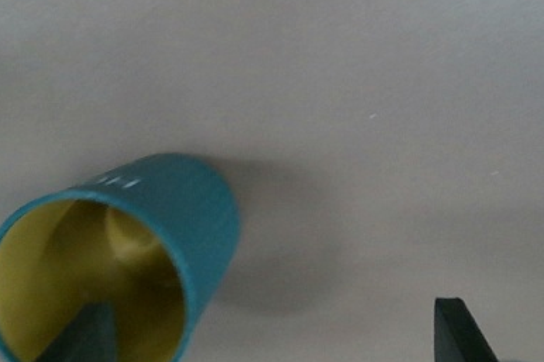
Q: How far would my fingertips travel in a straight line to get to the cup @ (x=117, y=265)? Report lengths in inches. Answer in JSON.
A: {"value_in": 5.6}
